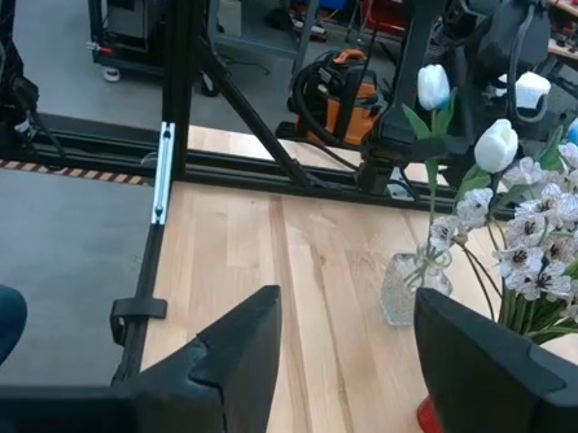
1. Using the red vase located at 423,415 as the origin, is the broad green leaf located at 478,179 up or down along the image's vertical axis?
up
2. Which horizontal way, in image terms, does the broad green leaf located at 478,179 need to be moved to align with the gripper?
left
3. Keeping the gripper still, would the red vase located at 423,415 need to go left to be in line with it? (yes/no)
yes
